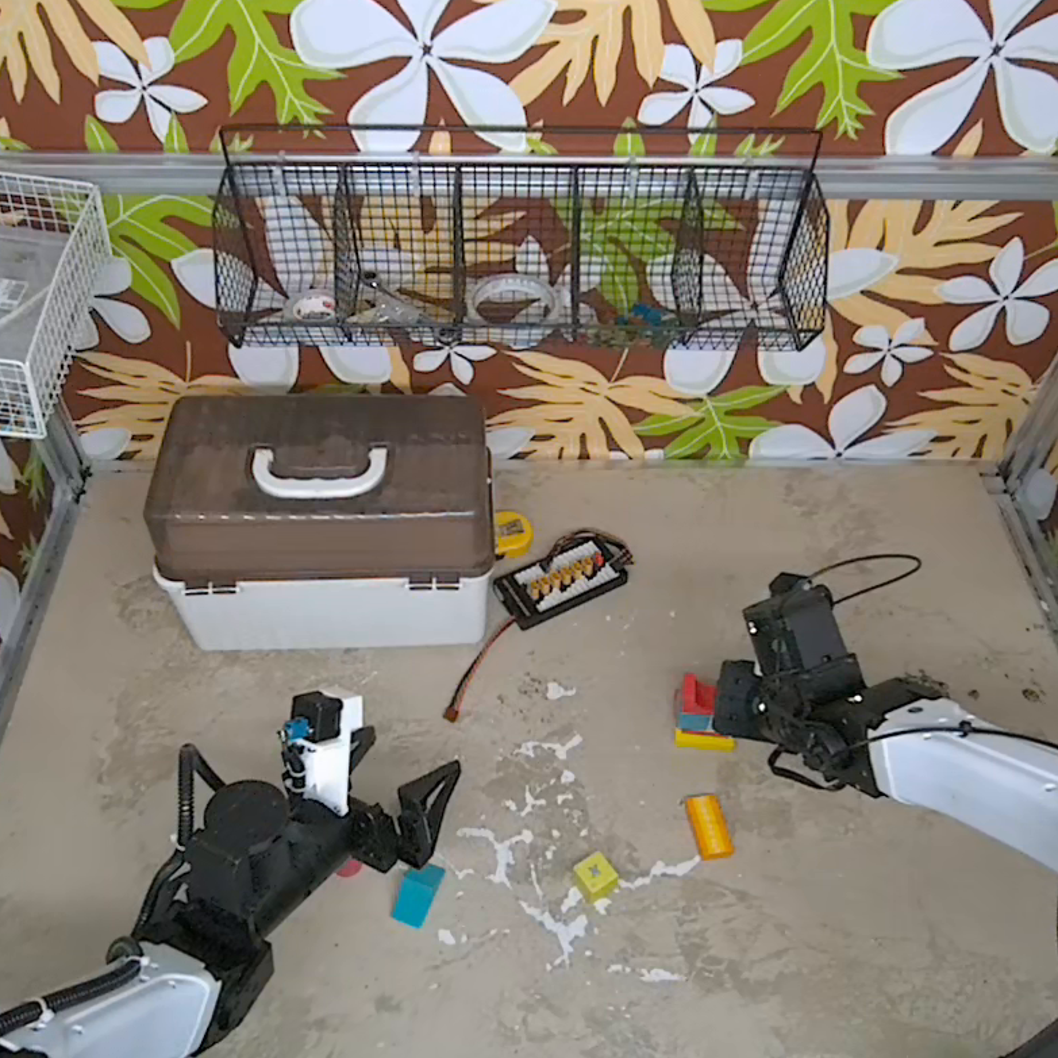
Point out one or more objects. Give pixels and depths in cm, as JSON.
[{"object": "black charging board", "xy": [583, 565], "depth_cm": 111.0}, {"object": "brown lid white toolbox", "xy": [330, 524], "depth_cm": 89.1}, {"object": "yellow green cube block", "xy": [595, 874], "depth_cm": 87.6}]
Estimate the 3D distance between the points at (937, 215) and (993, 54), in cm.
16.2
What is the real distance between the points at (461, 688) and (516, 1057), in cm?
35.3
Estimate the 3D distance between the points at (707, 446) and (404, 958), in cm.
71.8
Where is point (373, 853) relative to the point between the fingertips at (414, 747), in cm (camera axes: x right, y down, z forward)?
-2.5, 6.6, -8.0
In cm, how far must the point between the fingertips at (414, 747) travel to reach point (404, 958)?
19.0
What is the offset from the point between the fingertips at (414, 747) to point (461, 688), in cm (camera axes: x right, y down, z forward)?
3.4, -2.8, 18.5
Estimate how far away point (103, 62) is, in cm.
88.0
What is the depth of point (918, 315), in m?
1.10
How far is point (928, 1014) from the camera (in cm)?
83.4
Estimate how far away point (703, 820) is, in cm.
92.8
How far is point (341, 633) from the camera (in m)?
1.03
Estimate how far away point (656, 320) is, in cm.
98.5
